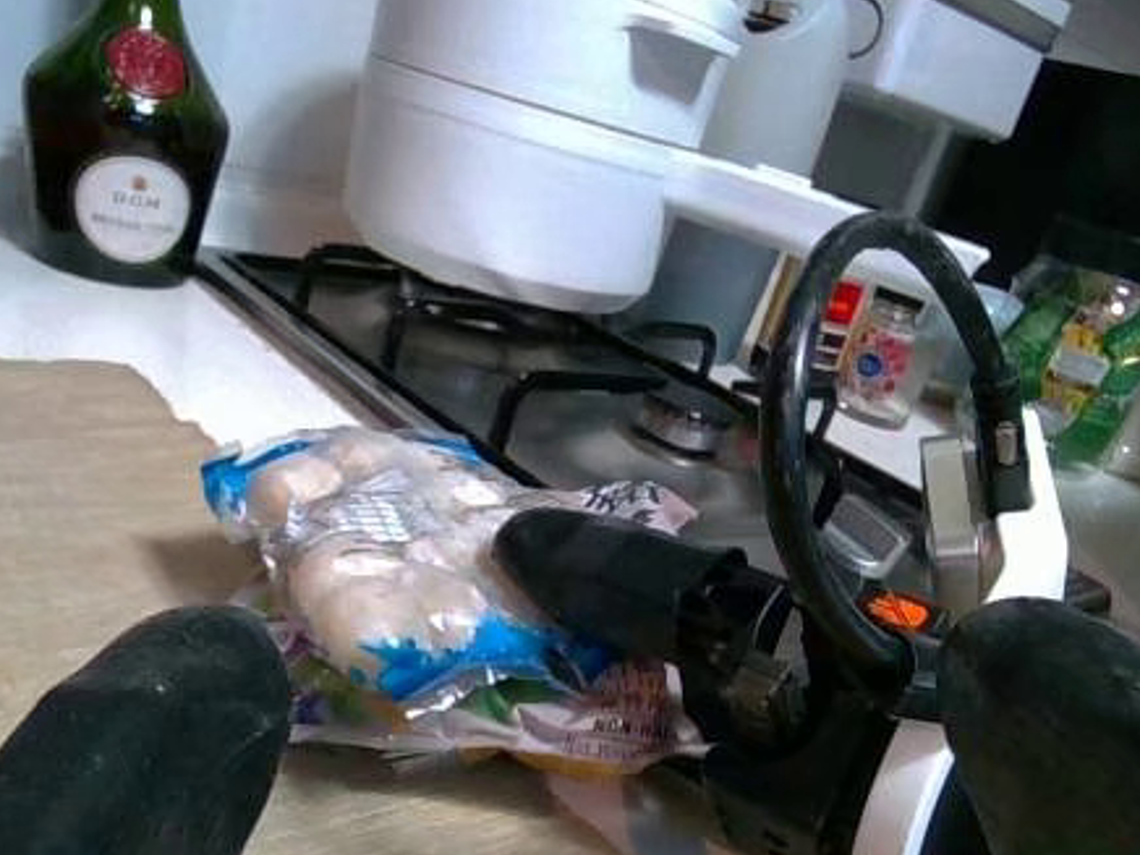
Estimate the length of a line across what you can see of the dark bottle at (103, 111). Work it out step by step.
Actual size ~ 9.4 cm
Edges: (24, 111), (220, 111)
Size in pixels = 220 - 24 = 196 px
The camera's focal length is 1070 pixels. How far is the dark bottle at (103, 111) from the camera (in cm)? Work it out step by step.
Distance = focal length * actual size / size in pixels = 1070 * 9.4 / 196 = 51.3 cm
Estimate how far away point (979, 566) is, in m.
0.219
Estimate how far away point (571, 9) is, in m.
0.488
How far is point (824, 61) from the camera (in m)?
0.678
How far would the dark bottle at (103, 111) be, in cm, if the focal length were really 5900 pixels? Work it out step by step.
Distance = focal length * actual size / size in pixels = 5900 * 9.4 / 196 = 283.0 cm
